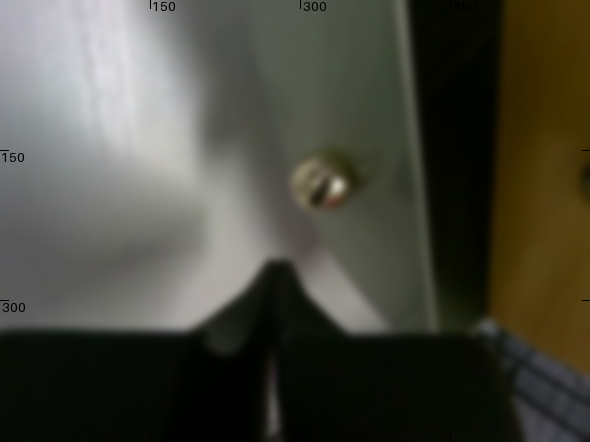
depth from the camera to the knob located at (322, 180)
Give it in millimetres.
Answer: 130 mm.
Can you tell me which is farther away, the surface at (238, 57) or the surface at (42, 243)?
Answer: The surface at (238, 57).
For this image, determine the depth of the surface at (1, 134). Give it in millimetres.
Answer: 122 mm.
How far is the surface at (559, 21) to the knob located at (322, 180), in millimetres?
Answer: 77 mm.
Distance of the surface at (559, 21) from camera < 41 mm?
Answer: No.
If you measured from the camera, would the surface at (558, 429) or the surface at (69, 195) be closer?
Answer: The surface at (69, 195).
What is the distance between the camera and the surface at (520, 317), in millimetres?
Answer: 164 mm.
